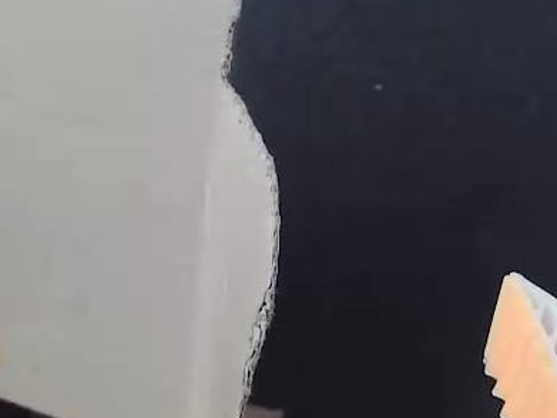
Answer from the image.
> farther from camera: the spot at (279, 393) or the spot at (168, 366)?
the spot at (279, 393)
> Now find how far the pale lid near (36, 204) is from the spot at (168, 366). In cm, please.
5.8 cm
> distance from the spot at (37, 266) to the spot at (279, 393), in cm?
12.4 cm
